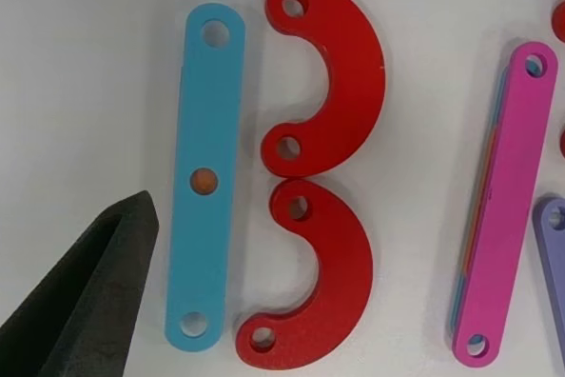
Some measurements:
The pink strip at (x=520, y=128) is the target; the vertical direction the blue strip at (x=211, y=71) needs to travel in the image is down.
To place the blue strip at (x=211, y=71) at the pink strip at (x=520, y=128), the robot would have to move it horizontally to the right in the image.
